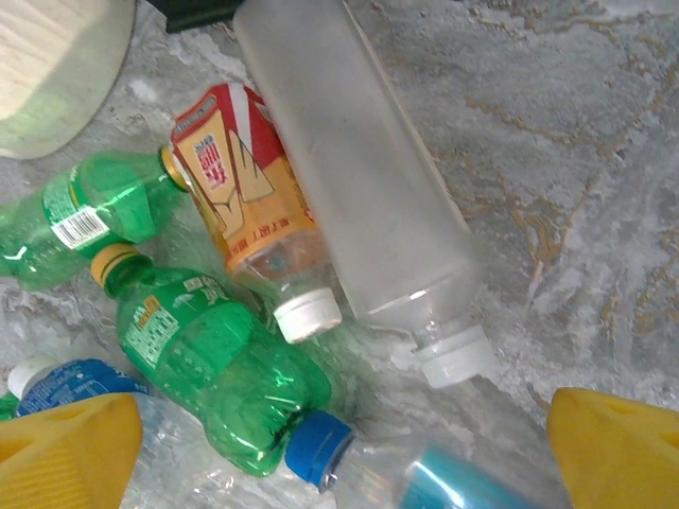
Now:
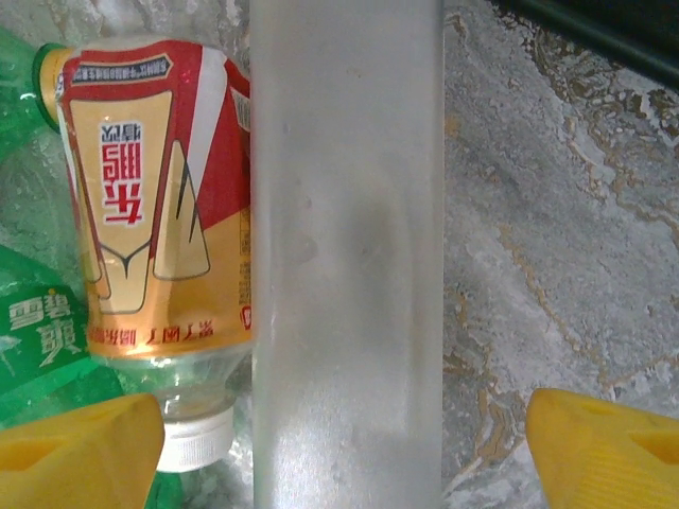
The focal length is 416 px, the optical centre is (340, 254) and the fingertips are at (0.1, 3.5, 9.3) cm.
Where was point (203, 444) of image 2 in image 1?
[315, 308]
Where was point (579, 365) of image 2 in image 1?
[577, 151]
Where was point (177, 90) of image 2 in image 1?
[222, 107]
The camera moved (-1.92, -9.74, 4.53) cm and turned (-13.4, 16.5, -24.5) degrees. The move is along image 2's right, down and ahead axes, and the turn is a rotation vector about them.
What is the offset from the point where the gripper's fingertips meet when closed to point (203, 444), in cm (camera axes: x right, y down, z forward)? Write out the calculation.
Same point in image 1: (315, 308)
Lens distortion: small
With the camera's turn undone = (315, 308) rotated by (13.4, -16.5, 24.5) degrees = (192, 170)
Disparity in y = 170 - 444 = -274 px
Pixels from centre = 170 - 254 = -84 px
Depth = (focal length × move down - pixels from centre × move ahead) / disparity = (416 × (-9.74) - (-84) × 4.53) / (-274) = (-4051.84 - (-380.52)) / (-274) = -3671.32 / (-274) = 13.4 cm
Right of the camera = (x - centre x) × depth / focal length = (203 - 340) × 13.4 / 416 = -4.4 cm
Down from the camera = (y - centre y) × depth / focal length = (444 - 254) × 13.4 / 416 = 6.1 cm
Offset = (right, down, depth) - fingertips = (-4.4, 6.1, 13.4) - (0.1, 3.5, 9.3) = (-4.5, 2.6, 4.1) cm
Between the fingers? no
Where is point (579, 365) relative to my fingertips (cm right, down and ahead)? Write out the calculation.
Same point in image 1: (577, 151)
Lens distortion: small
With the camera's turn undone = (577, 151) rotated by (13.4, -16.5, 24.5) degrees = (487, 143)
Disparity in y = 143 - 365 = -222 px
Pixels from centre = 143 - 254 = -111 px
Depth = (focal length × move down - pixels from centre × move ahead) / disparity = (416 × (-9.74) - (-111) × 4.53) / (-222) = (-4051.84 - (-502.83)) / (-222) = -3549.01 / (-222) = 16.0 cm
Right of the camera = (x - centre x) × depth / focal length = (579 - 340) × 16.0 / 416 = 9.2 cm
Down from the camera = (y - centre y) × depth / focal length = (365 - 254) × 16.0 / 416 = 4.3 cm
Offset = (right, down, depth) - fingertips = (9.2, 4.3, 16.0) - (0.1, 3.5, 9.3) = (9.1, 0.8, 6.7) cm
Between the fingers? no
